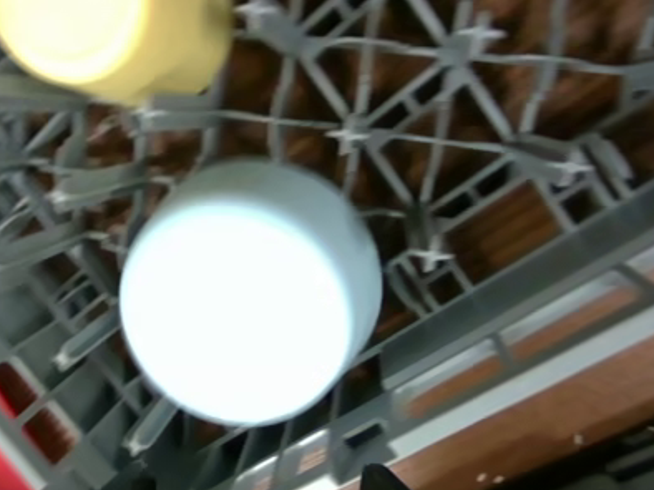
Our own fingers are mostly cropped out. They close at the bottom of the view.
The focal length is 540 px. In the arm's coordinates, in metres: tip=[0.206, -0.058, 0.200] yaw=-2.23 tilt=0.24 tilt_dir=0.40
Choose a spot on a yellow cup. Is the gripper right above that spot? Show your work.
Yellow cup: at (122, 45)
Spot straight below the gripper: (324, 286)
Error right in the image ≈ -0.066 m
Error up in the image ≈ 0.084 m
Image right, in the arm's axes = (cos(yaw), sin(yaw)) = (cos(-2.23), sin(-2.23)) = (-0.612, -0.790)
Image up, in the arm's axes = (-sin(yaw), cos(yaw)) = (0.790, -0.612)
Move = error right × image right + error up × image up = -0.066 × (-0.612, -0.790) + 0.084 × (0.790, -0.612) = (0.107, 0.001) m
New position = tip + move = (0.206, -0.058) + (0.107, 0.001) = (0.313, -0.057) m
Length of the move = √(0.107² + 0.001²) = 0.107 m
Lined up (within 0.02 m)? 0.107 ≥ 0.02, so no
